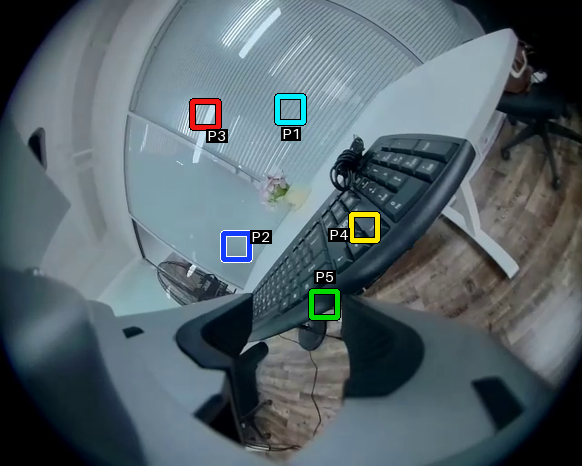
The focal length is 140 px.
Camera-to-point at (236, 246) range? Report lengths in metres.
roughly 0.993 m

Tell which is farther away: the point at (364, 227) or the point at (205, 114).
the point at (205, 114)

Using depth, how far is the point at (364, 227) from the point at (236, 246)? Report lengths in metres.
roughly 1.037 m

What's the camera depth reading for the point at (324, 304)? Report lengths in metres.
roughly 0.085 m

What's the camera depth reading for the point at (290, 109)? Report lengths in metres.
roughly 0.505 m

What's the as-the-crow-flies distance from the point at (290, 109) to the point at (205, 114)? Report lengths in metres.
roughly 0.463 m

